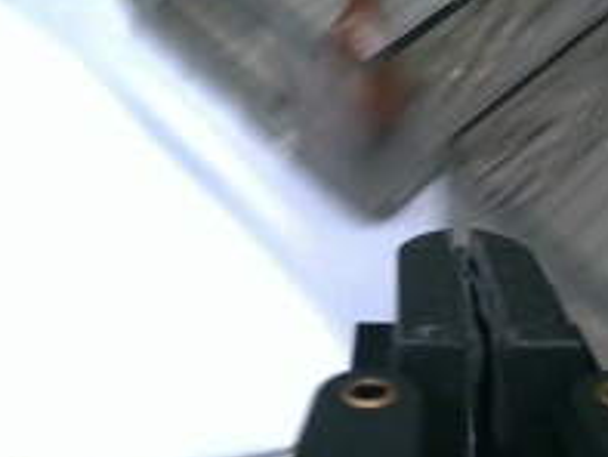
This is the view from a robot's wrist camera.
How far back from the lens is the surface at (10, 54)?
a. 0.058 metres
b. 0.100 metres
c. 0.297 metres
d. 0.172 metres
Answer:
c
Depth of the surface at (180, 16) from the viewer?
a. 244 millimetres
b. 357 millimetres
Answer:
a
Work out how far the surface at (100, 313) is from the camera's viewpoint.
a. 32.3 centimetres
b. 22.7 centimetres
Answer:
b
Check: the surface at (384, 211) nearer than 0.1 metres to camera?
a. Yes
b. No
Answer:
b
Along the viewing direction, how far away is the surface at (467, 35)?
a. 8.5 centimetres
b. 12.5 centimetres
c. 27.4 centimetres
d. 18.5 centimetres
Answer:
d
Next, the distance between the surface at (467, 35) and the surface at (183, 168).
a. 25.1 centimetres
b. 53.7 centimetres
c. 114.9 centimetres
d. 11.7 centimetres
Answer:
d
